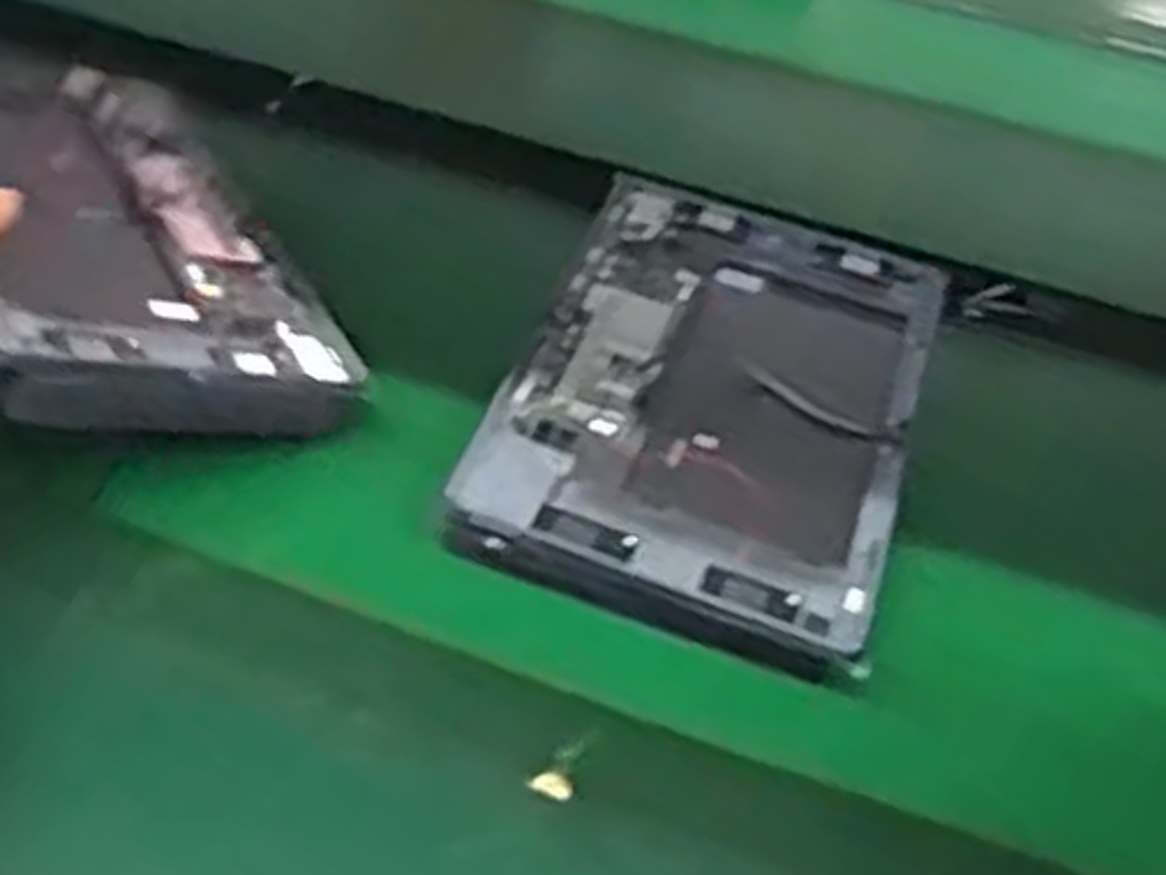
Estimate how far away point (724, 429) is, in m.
0.64
